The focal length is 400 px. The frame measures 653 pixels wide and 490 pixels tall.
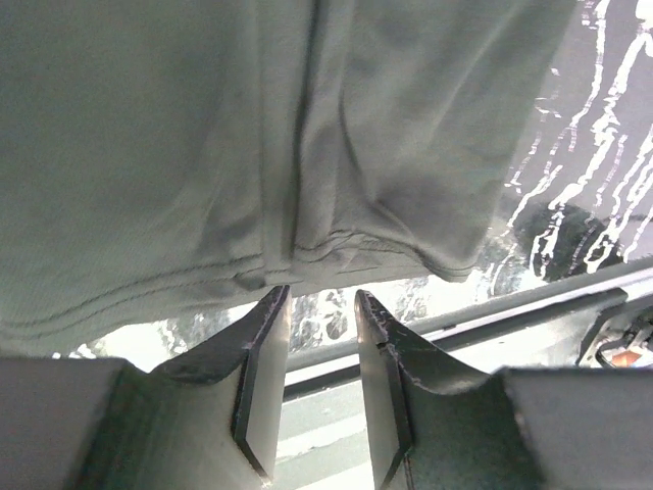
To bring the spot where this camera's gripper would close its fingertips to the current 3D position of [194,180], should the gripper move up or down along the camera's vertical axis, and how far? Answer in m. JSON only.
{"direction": "up", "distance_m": 0.046}

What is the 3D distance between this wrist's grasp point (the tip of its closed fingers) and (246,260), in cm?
5.1

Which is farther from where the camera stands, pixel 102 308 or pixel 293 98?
pixel 102 308

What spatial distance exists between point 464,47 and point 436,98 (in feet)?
0.073

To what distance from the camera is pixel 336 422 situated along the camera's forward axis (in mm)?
287

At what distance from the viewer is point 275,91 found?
146 millimetres

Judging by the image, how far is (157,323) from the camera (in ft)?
0.606

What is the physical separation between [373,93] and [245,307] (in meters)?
0.116

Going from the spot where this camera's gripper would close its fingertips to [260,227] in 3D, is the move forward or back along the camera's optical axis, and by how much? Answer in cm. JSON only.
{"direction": "forward", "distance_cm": 2.7}

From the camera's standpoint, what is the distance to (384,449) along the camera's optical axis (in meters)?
0.096

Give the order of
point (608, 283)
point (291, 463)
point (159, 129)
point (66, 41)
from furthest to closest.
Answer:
point (608, 283), point (291, 463), point (159, 129), point (66, 41)

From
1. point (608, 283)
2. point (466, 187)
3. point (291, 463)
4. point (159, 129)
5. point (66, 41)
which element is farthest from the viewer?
point (608, 283)

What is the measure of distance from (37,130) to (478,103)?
6.82 inches

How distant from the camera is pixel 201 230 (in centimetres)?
16.6

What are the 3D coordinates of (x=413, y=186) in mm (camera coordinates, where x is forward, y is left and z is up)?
(195, -42, 31)

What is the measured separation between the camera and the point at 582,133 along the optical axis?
21.7 cm

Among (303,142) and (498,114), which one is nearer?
(303,142)

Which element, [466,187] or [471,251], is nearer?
[466,187]

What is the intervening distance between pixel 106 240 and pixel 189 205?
0.034 m

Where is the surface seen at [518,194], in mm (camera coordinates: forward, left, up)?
(226, -109, 31)

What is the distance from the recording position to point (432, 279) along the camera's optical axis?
24.0 centimetres

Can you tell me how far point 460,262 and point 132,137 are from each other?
175mm

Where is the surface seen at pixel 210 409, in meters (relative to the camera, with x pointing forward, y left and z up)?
(0.060, 0.018, -0.024)

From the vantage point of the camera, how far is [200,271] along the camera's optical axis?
17.7 centimetres

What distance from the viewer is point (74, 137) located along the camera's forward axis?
0.429 ft

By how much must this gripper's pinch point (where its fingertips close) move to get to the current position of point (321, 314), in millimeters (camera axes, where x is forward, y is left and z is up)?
(73, 2, -18)

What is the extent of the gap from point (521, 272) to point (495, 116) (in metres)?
0.125
